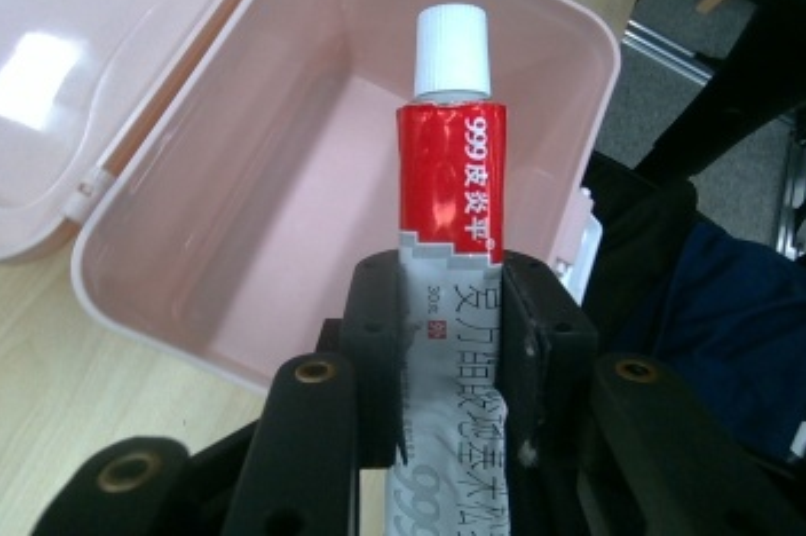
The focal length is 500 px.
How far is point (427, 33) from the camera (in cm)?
9.9
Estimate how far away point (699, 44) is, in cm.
133.3
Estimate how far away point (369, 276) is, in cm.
9.5
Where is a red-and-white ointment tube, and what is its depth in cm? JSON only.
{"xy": [445, 486], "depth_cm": 9.6}
